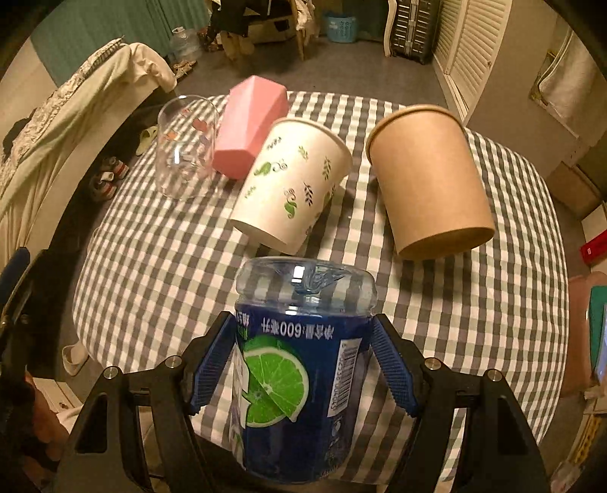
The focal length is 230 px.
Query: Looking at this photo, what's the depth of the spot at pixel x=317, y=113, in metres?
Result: About 0.234 metres from the camera.
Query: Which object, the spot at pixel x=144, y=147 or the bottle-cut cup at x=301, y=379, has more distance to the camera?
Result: The spot at pixel x=144, y=147 is the more distant one.
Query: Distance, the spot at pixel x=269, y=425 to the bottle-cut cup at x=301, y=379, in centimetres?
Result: They're about 2.5 centimetres apart.
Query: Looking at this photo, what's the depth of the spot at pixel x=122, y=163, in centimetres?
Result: About 93.4 centimetres from the camera.
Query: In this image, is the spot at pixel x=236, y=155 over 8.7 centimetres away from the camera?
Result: yep
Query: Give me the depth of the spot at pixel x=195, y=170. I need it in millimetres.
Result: I'd estimate 193 millimetres.
